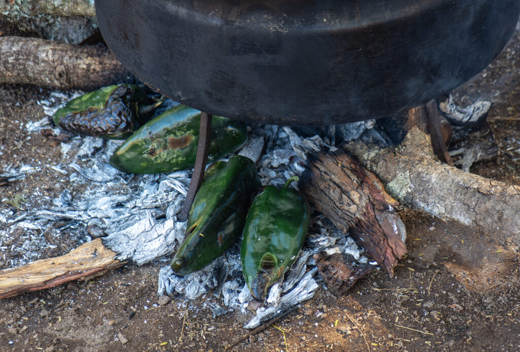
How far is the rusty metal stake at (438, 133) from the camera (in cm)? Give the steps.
Opposite edges: (431, 100), (448, 165)
True size ~ 40.3 cm
Size in the image = sqrt((448 - 431)**2 + (165 - 100)**2) = 67 px
Focal length ~ 420 px
Distance = focal length * true size / size in the image = 420 * 40.3 / 67 = 252.6 cm
